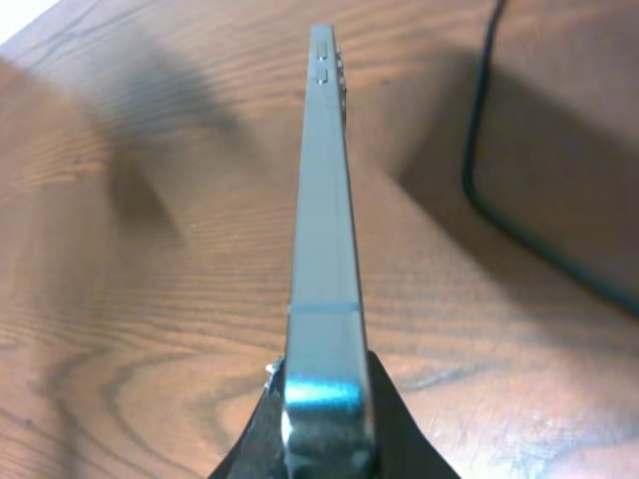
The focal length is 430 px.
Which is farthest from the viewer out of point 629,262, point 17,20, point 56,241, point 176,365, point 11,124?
point 17,20

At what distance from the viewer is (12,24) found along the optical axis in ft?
2.349

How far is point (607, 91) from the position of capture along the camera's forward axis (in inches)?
8.10

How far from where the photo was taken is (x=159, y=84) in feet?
1.406

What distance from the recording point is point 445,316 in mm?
218

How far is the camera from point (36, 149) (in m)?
0.547

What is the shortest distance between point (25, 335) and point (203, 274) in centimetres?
24.9

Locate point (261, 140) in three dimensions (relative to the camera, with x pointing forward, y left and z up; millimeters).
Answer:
(326, 44, 75)

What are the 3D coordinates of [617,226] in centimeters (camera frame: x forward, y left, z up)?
(18.8, -13.1, 0.6)

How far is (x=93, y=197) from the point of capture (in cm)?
43.4

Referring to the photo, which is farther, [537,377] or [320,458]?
[537,377]

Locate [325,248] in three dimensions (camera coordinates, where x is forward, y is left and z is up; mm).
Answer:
(82, -1, -2)

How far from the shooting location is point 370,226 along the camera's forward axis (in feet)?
0.837

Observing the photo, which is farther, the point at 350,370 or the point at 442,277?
the point at 442,277

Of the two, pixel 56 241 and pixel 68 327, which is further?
pixel 56 241

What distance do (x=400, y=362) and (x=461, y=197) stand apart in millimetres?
93

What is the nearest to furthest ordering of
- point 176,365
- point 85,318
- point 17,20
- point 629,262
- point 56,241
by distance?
point 629,262 < point 176,365 < point 85,318 < point 56,241 < point 17,20

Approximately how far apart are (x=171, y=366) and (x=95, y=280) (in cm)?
13.8

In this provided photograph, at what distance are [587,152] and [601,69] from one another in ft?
0.145

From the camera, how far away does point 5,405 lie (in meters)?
0.418

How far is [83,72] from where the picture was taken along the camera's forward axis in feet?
1.762

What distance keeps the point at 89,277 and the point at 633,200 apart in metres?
0.413

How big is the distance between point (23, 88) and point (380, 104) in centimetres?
61.8
